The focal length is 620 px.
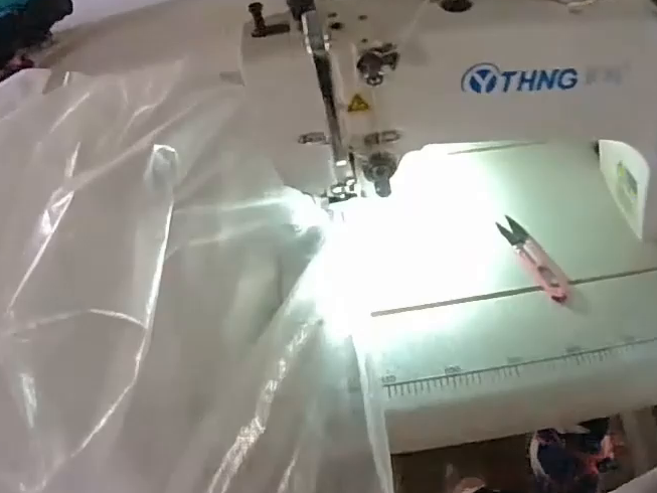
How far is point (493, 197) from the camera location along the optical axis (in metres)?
0.56

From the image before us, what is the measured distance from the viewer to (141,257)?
0.46 m

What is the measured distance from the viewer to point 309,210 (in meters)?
0.58

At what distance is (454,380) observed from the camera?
17.88 inches

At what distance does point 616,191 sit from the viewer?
0.52m

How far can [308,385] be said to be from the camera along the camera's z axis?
0.45 meters

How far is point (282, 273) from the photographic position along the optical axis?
53.2 cm
